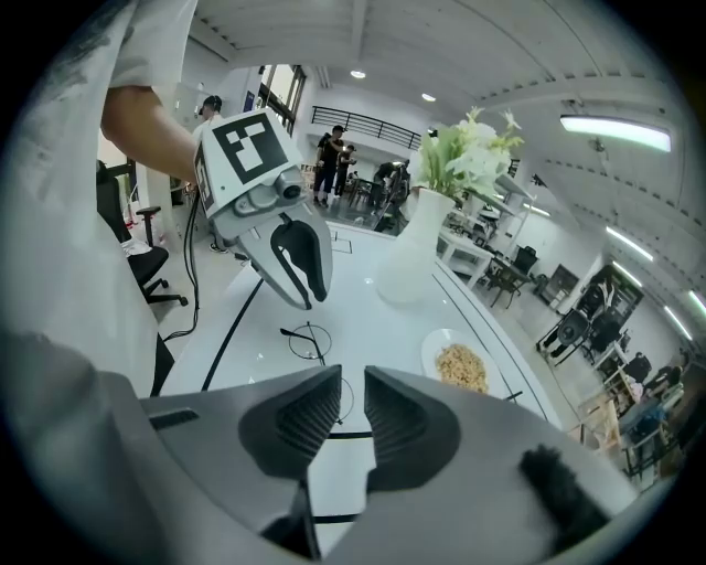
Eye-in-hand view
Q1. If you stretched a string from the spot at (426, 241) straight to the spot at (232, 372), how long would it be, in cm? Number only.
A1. 31.6

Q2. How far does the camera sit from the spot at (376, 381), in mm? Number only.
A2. 91

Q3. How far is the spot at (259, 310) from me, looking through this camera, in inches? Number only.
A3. 8.8

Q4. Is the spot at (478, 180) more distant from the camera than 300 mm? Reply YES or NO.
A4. NO.

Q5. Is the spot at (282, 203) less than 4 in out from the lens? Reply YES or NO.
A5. NO.

